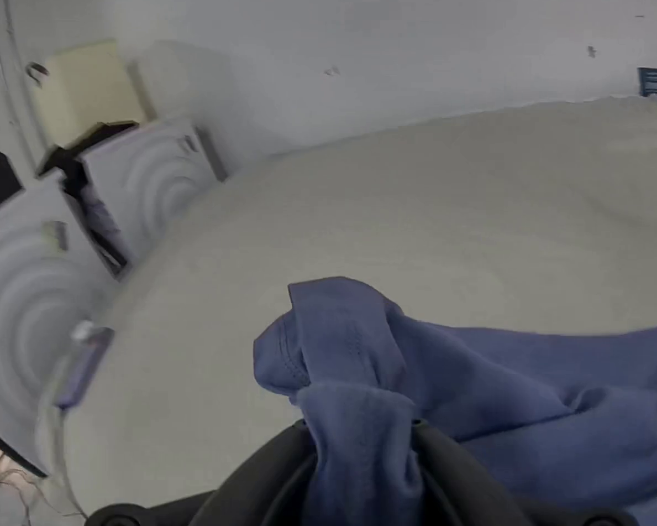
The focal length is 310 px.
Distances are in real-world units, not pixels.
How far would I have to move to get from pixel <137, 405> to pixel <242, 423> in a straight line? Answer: ~19.0 cm
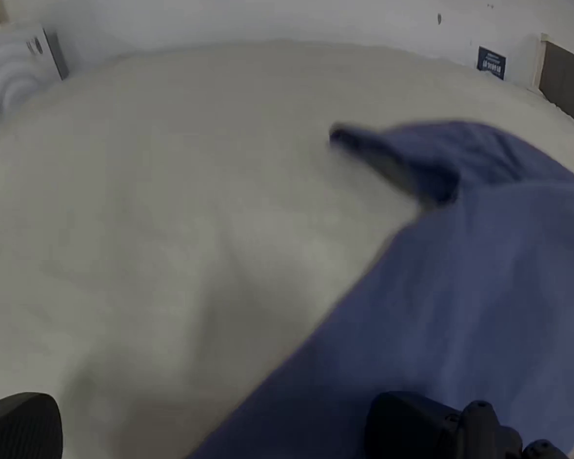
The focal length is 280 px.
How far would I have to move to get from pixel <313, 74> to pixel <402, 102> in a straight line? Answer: ~10.3 cm
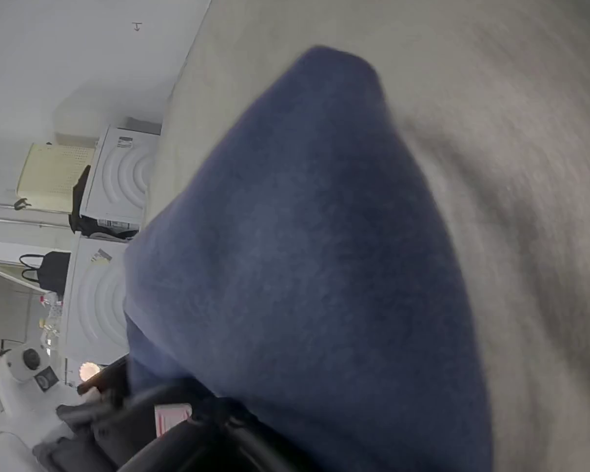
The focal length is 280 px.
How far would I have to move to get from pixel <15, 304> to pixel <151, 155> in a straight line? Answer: ~311.2 cm
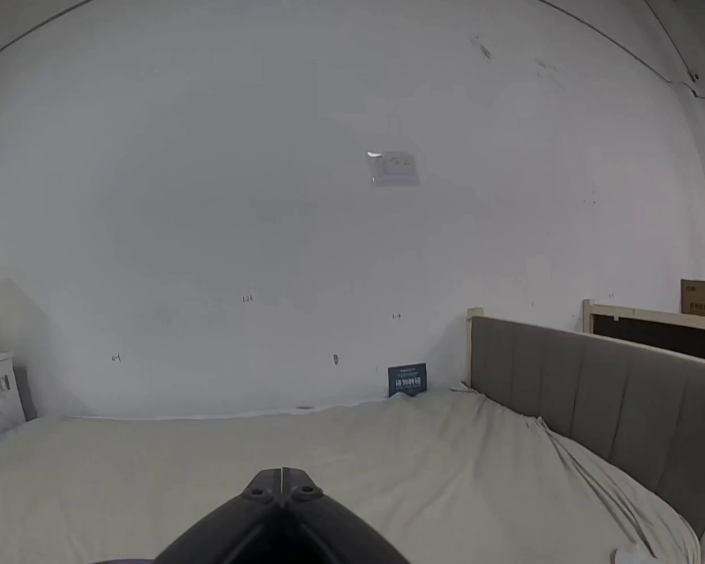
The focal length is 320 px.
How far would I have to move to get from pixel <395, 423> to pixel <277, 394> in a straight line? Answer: ~53.1 cm
